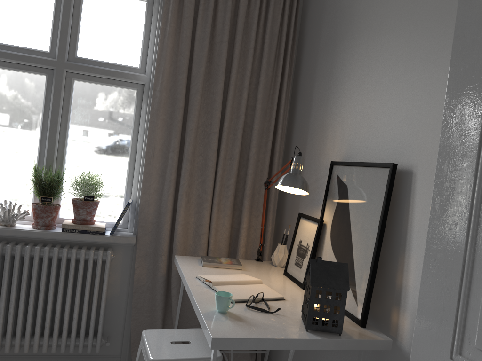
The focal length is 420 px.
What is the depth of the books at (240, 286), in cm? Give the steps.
Edges: (196, 277), (284, 299)
Actual size ≈ 39.8 cm
Apparent size = √((284 - 196)² + (299 - 277)²) = 91 px
Depth = focal length × actual size / apparent size = 420 × 39.8 / 91 = 183.7 cm
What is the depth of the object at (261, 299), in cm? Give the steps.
Edges: (248, 299), (280, 309)
Actual size ≈ 13.1 cm
Apparent size = √((280 - 248)² + (309 - 299)²) = 34 px
Depth = focal length × actual size / apparent size = 420 × 13.1 / 34 = 161.8 cm
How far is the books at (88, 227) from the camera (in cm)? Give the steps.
Edges: (62, 223), (106, 227)
Actual size ≈ 25.9 cm
Apparent size = √((106 - 62)² + (227 - 223)²) = 44 px
Depth = focal length × actual size / apparent size = 420 × 25.9 / 44 = 247.2 cm
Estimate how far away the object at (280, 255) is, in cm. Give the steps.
Edges: (279, 243), (279, 267)
Actual size ≈ 13.4 cm
Apparent size = 267 - 243 = 24 px
Depth = focal length × actual size / apparent size = 420 × 13.4 / 24 = 234.5 cm
